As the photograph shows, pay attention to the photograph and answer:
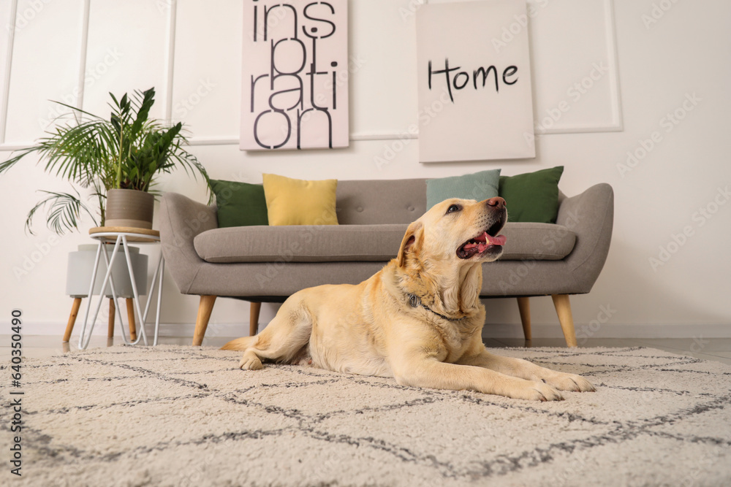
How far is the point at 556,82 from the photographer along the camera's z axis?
3.47 metres

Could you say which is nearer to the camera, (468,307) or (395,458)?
(395,458)

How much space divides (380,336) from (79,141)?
8.36 ft

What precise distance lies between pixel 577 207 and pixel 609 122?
1.54 meters

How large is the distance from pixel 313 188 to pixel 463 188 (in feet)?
3.47

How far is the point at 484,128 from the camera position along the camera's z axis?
3.42 meters

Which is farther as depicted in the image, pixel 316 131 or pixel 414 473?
pixel 316 131

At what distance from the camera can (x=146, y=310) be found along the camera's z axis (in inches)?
118

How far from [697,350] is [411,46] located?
10.0 ft

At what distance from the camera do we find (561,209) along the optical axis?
263cm

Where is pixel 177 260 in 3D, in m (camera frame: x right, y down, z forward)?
(-1.09, 0.10, 2.36)

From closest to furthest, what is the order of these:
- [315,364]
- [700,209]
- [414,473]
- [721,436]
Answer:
[414,473], [721,436], [315,364], [700,209]

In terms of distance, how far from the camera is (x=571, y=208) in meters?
2.45

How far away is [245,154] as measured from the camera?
11.8ft

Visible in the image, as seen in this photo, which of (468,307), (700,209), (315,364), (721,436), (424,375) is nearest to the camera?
(721,436)

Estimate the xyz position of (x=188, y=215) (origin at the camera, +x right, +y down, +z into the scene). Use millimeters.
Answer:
(-1095, -172, 2512)

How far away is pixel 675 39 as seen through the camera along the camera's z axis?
3428 millimetres

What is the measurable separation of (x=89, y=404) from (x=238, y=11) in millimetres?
3809

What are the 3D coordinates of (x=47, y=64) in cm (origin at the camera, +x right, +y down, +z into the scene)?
(-294, -166, 377)

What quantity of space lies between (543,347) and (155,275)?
2828 mm

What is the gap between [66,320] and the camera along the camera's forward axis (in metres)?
3.44

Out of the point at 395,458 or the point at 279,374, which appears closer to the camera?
the point at 395,458

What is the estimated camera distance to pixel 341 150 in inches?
141
